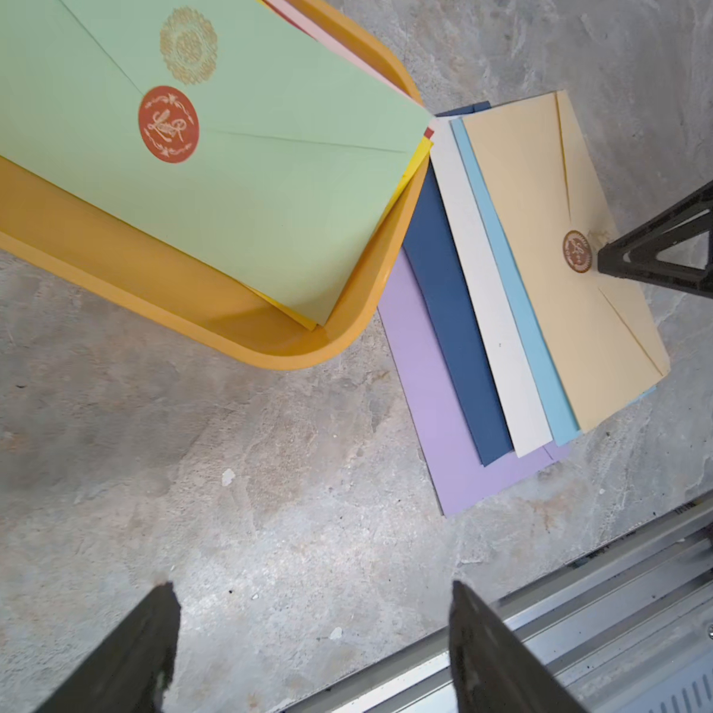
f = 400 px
For a 5.8 cm opening, is the red seal at (169,123) narrow enough?
A. Yes
B. No
=> A
Report the depth value at the red seal at (169,123).
A. 38.5 cm
B. 77.1 cm
C. 9.6 cm
D. 19.2 cm
=> D
